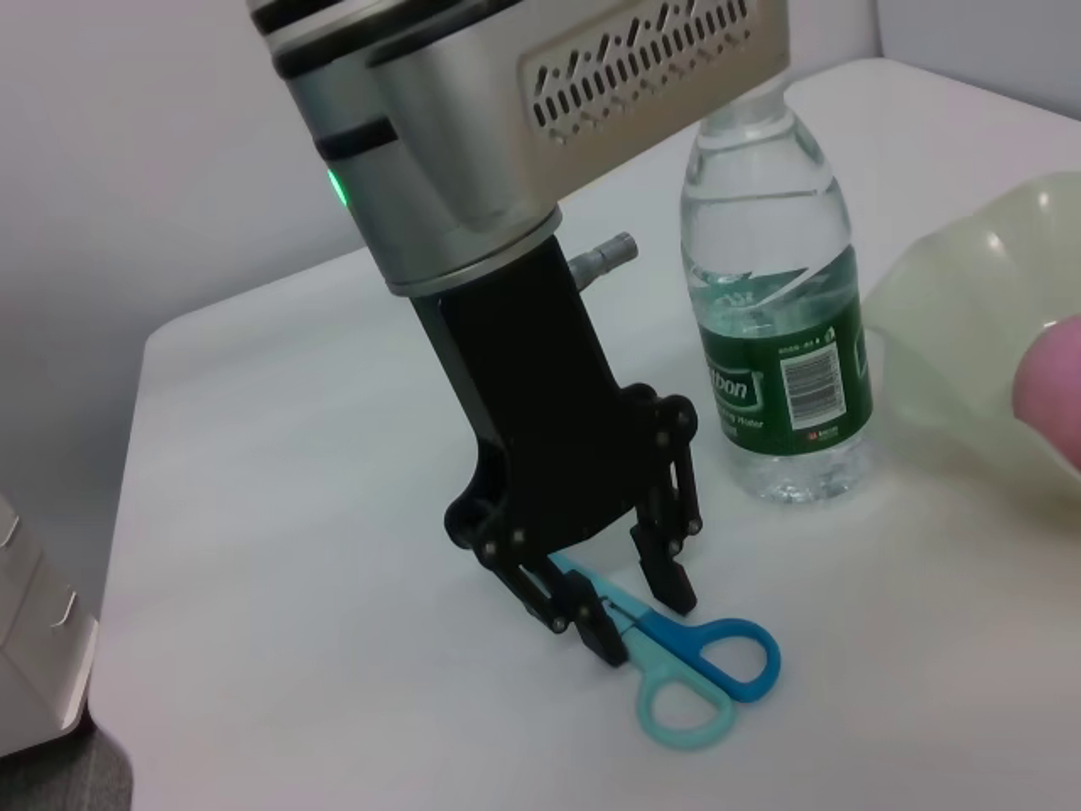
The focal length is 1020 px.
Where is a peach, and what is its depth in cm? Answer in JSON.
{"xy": [1053, 387], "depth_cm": 34.9}
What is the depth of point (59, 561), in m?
0.84
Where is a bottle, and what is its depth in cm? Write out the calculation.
Pixel: (776, 323)
Opposite edges: (692, 309), (857, 274)
Size in pixels = sqrt((857 - 692)^2 + (309 - 274)^2) = 169 px
Actual size ≈ 5.8 cm
Depth = focal length * actual size / size in pixels = 1020 * 5.8 / 169 = 35.0 cm
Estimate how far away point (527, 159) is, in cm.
24.6
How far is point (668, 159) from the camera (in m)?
0.74
